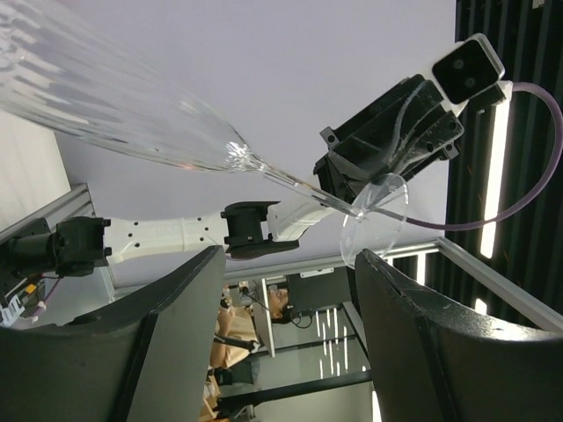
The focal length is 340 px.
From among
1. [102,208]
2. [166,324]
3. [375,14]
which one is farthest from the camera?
[102,208]

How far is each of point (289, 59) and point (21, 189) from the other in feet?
1.93

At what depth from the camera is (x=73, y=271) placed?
0.52 meters

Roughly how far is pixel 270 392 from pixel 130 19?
14.573ft

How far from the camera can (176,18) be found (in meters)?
0.72

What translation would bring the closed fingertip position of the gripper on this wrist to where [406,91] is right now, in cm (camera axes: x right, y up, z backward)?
(9.7, 11.6, -12.8)

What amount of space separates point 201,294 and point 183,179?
775mm

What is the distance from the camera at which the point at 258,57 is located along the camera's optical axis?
2.512 ft

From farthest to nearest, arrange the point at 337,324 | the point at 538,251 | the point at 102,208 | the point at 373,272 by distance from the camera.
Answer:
the point at 337,324 > the point at 538,251 > the point at 102,208 > the point at 373,272

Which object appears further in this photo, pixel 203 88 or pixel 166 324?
pixel 203 88

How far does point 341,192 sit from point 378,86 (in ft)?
1.68

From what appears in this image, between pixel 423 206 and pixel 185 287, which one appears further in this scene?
pixel 423 206

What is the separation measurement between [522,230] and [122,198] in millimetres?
2829

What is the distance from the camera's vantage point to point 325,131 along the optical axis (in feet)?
0.94

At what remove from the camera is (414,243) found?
0.97 metres

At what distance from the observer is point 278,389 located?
4298mm

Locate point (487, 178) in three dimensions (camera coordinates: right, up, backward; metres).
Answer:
(1.489, 0.248, -2.517)

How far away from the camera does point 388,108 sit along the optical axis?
0.907ft

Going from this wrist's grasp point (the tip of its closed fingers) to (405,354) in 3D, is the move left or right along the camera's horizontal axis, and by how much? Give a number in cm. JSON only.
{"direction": "right", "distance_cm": 2.8}

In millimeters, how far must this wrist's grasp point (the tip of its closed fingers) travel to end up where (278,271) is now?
814

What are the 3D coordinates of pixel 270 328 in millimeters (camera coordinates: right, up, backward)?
(-53, -397, -1166)

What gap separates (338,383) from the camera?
4390 millimetres

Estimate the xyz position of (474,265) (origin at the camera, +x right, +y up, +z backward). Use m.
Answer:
(0.452, -0.128, -0.819)

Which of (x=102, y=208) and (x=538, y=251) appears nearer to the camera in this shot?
(x=102, y=208)

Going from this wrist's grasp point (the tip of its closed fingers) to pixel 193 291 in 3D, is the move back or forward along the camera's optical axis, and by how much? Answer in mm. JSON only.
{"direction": "back", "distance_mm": 47}

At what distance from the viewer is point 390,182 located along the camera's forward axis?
19.9 centimetres

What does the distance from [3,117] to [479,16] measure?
316.8 centimetres
